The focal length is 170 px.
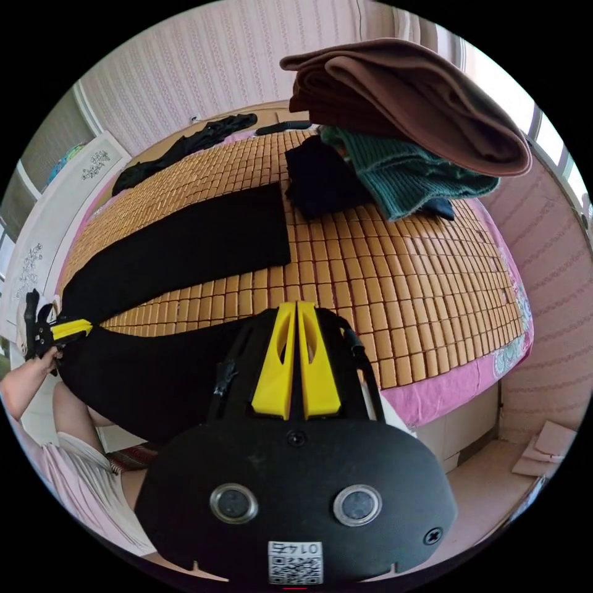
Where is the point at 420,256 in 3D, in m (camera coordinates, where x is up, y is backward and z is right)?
(0.081, -0.254, 0.217)

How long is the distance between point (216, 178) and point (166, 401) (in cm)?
53.5

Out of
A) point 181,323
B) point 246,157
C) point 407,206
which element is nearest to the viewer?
point 407,206

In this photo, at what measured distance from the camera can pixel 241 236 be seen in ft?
0.954

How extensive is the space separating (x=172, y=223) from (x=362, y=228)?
0.429 m

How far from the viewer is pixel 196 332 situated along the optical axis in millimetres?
241

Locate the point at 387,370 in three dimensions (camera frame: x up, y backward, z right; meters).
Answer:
(-0.092, -0.203, 0.121)

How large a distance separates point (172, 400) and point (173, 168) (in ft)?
2.667

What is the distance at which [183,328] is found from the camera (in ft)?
0.809

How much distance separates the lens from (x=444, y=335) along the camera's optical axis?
0.207 m

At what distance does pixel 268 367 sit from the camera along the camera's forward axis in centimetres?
7.2

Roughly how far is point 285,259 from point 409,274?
203mm

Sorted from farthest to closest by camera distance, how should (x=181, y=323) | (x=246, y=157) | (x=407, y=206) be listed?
(x=246, y=157) > (x=181, y=323) > (x=407, y=206)

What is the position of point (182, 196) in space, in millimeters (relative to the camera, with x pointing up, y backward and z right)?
(307, -380, -336)

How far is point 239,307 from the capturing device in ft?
0.820

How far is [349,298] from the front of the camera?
0.789 ft

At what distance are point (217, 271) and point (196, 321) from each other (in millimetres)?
90

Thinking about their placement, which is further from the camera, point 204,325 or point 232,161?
point 232,161

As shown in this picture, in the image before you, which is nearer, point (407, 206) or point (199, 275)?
point (407, 206)

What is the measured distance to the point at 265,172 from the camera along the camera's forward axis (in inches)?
14.27

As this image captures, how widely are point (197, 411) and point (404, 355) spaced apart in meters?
0.310

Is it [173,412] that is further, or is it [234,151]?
[234,151]

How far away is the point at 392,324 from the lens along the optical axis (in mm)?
221
